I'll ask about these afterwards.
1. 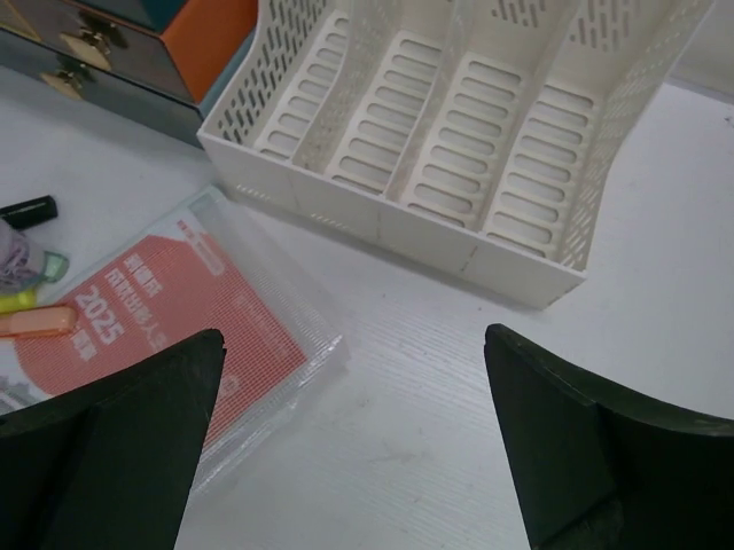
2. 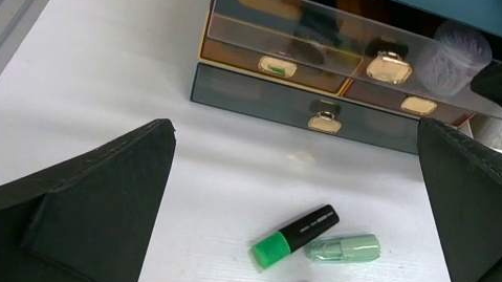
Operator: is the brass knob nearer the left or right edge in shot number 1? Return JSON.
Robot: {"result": "left"}
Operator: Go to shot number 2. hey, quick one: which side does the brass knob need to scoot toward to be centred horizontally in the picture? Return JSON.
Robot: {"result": "left"}
